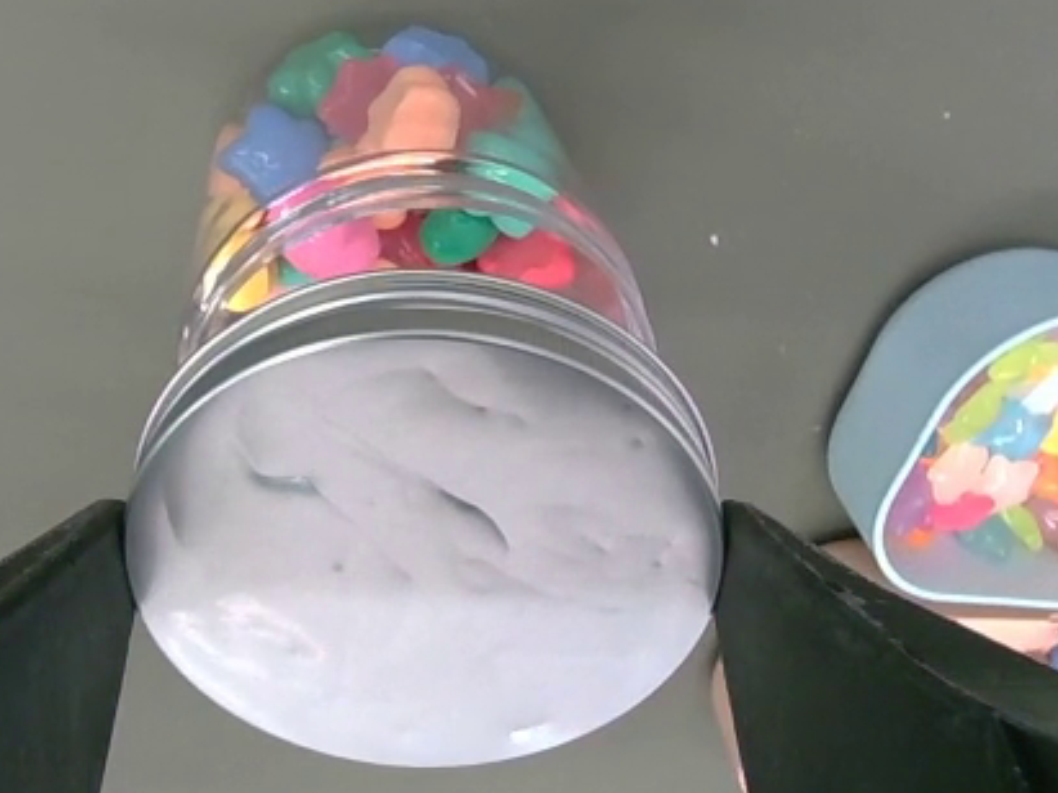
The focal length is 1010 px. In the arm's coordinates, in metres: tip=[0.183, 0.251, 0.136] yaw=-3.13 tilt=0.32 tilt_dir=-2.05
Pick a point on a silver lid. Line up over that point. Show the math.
Silver lid: at (420, 608)
Where the gripper would land: (430, 521)
Gap right in the image ≈ -0.003 m
Gap up in the image ≈ -0.001 m
Image right, in the arm's axes = (cos(yaw), sin(yaw)) = (cos(-3.13), sin(-3.13)) = (-1.000, -0.012)
Image up, in the arm's axes = (-sin(yaw), cos(yaw)) = (0.012, -1.000)
Move = gap right * image right + gap up * image up = -0.003 * (-1.000, -0.012) + (-0.001) * (0.012, -1.000) = (0.003, 0.001) m
Target = tip + move = (0.183, 0.251) + (0.003, 0.001) = (0.186, 0.252) m
Distance to move = sqrt(0.003^2 + 0.001^2) = 0.003 m
Already lined up (within 0.02 m)? 0.003 < 0.02, so yes
